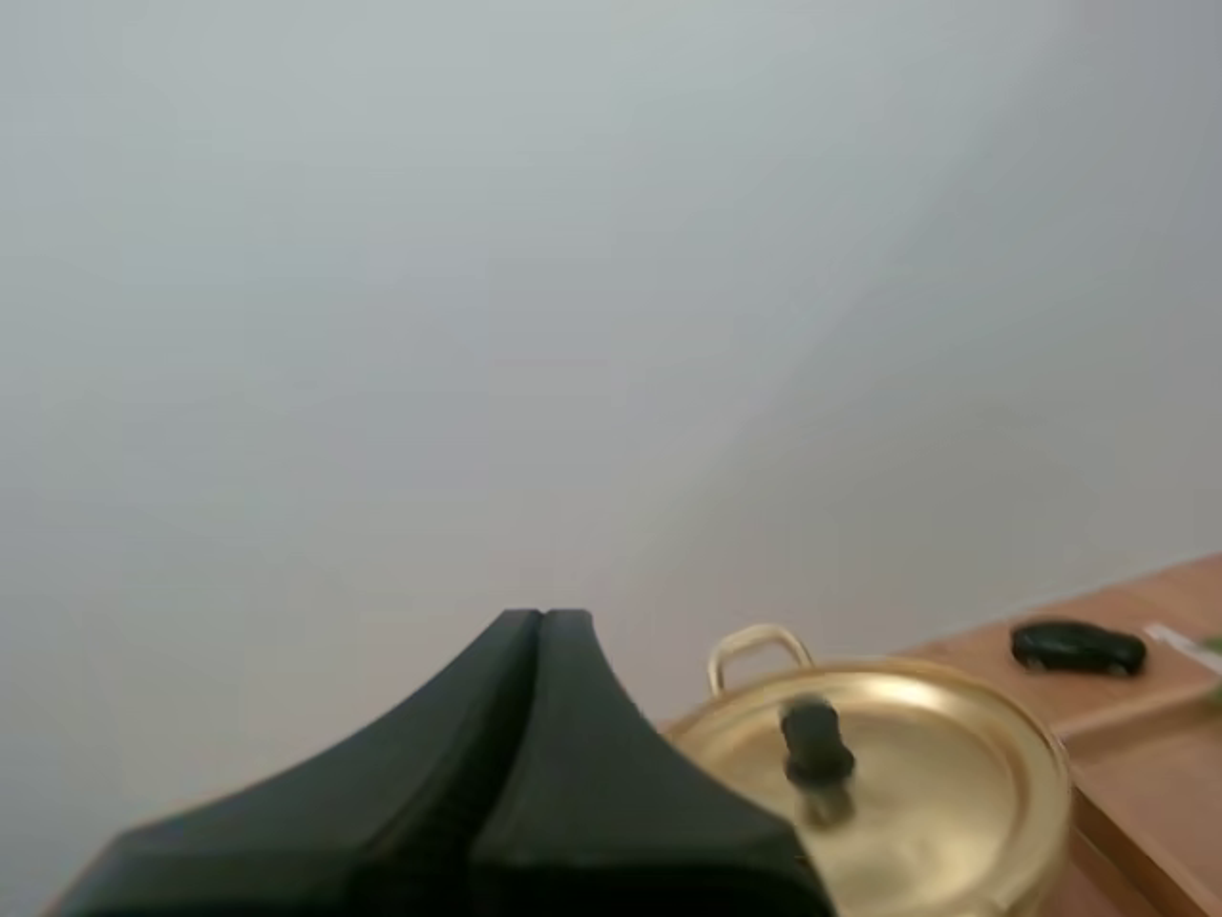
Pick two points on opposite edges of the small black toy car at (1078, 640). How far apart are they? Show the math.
Physical span ≈ 2.7 cm
Edge pixels: (1077, 670), (1080, 623)
Span in the image = sqrt((1080 - 1077)^2 + (670 - 623)^2) = 47 px
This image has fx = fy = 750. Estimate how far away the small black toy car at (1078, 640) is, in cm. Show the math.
Depth = focal length * physical span / span in the image = 750 * 2.7 / 47 = 43.1 cm
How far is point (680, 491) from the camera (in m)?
0.481
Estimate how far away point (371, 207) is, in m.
0.435
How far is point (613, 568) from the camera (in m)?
0.490
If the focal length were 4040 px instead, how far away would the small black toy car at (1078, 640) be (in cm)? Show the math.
Depth = focal length * physical span / span in the image = 4040 * 2.7 / 47 = 232.1 cm
